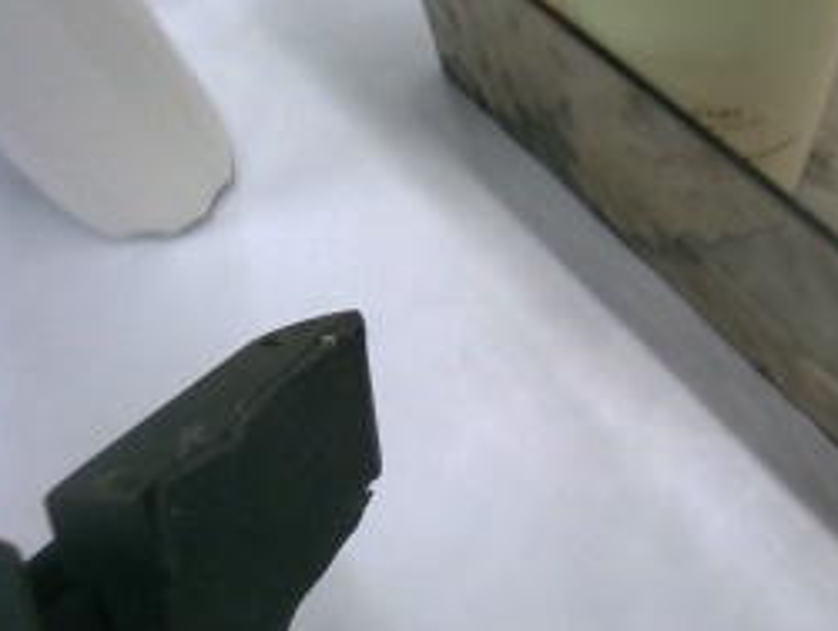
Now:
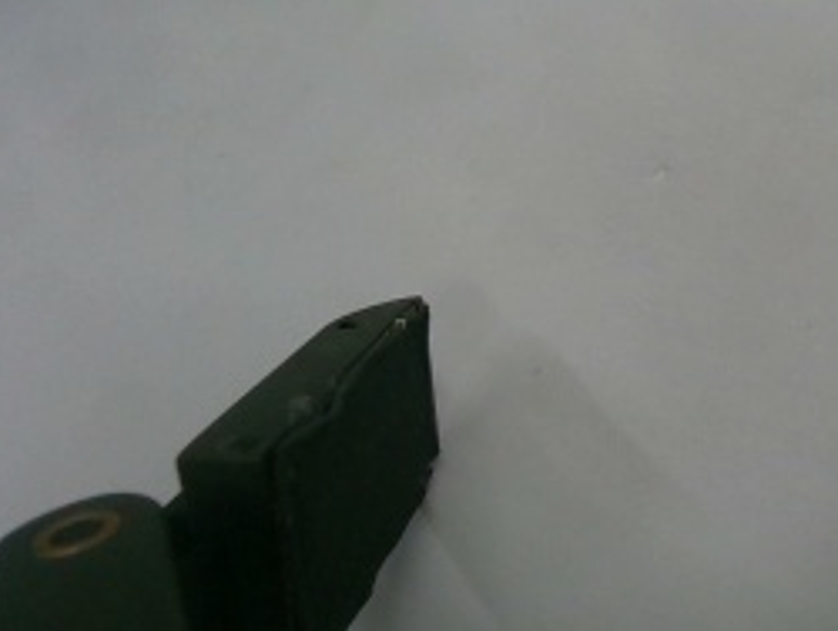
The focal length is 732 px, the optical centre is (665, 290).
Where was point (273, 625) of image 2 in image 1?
on the gripper
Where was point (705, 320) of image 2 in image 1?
out of view
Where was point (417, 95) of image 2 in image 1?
out of view
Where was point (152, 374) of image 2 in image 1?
out of view
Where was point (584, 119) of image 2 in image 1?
out of view
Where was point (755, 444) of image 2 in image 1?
out of view
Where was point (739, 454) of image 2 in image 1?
out of view
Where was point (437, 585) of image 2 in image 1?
out of view
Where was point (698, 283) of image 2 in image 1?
out of view
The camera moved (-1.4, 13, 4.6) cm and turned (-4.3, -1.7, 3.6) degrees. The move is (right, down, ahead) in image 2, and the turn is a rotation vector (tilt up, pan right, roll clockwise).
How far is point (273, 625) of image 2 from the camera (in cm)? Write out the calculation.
Same point in image 1: it moves with the camera, so can't triangulate
Estimated depth ~ 6.1 cm
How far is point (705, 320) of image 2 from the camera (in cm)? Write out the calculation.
Same point in image 1: out of view, so can't triangulate
Estimated depth ~ 11.0 cm
